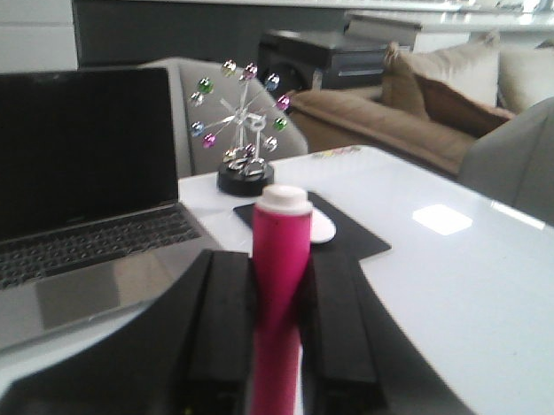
- Could you estimate how far the spot at column 377, row 204 is from the camera, in inches?
- 29.5 inches
- How far is the spot at column 50, row 272 away from the spot at column 50, row 19, in inches?
- 106.8 inches
- Relative to the camera, is the spot at column 150, row 235 farther off than the spot at column 403, row 394?
- yes
- What's the extra depth of the spot at column 50, row 19 beyond the spot at column 446, row 93, in inches?
- 49.6 inches
- Please determine how far apart the spot at column 377, row 204 and the spot at column 446, row 93 are. (in inches)
- 32.6 inches
- How much is the distance from the spot at column 535, row 185 to the spot at column 150, row 235, in inches?
- 31.6 inches
- I need to know: is the spot at column 50, row 272 over 30 inches from the camera?
- no
- distance camera the spot at column 535, row 185
(in inches)
- 36.6 inches
